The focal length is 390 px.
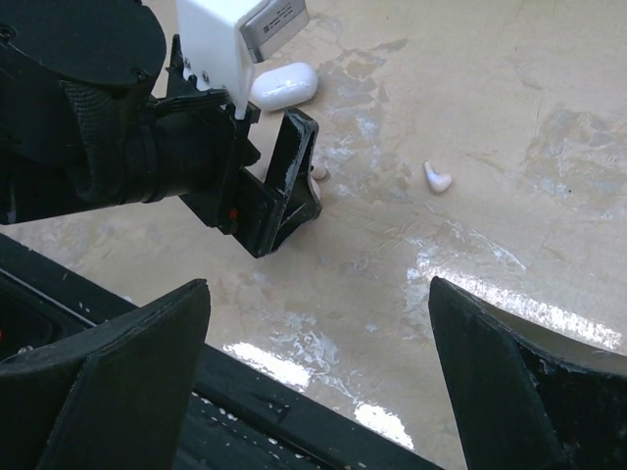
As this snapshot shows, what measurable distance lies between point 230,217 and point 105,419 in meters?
0.192

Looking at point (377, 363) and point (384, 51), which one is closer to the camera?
point (377, 363)

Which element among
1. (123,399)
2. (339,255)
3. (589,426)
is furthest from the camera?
(339,255)

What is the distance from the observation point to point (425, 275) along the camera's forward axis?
0.308 metres

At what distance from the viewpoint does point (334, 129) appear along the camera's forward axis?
0.366 metres

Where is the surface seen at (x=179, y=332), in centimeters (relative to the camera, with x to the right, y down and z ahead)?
(-4.3, 2.8, 11.7)

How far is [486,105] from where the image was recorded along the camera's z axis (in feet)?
1.085

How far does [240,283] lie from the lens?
0.351 m

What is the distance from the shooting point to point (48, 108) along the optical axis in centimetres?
13.4

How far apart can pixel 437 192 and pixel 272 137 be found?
0.556ft

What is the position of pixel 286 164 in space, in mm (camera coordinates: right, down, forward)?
(-21, -46, 232)

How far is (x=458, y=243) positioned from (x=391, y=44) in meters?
0.209

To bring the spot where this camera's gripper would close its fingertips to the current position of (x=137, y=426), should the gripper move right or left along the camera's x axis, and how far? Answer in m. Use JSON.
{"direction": "left", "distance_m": 0.043}

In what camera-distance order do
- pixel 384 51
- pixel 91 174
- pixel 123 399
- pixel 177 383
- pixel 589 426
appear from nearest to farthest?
1. pixel 589 426
2. pixel 123 399
3. pixel 177 383
4. pixel 91 174
5. pixel 384 51

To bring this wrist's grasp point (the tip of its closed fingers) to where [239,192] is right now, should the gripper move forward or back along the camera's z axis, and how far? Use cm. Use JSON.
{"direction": "forward", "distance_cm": 10.9}

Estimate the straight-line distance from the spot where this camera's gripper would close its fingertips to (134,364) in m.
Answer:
0.074

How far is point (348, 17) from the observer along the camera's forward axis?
397mm

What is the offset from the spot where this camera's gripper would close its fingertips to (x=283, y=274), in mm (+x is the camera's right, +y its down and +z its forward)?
(-32, 12, 192)

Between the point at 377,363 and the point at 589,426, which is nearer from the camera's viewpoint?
the point at 589,426

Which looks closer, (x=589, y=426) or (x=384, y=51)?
(x=589, y=426)

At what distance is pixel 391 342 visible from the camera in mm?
302

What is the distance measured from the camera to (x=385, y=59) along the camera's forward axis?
37.1 centimetres

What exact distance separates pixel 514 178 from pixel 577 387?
0.281m

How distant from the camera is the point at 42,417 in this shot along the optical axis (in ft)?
0.199

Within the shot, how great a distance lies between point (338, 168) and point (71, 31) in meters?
0.248

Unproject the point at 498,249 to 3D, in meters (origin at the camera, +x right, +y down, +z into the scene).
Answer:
(0.137, 0.006, 0.297)

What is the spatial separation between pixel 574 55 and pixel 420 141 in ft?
0.475
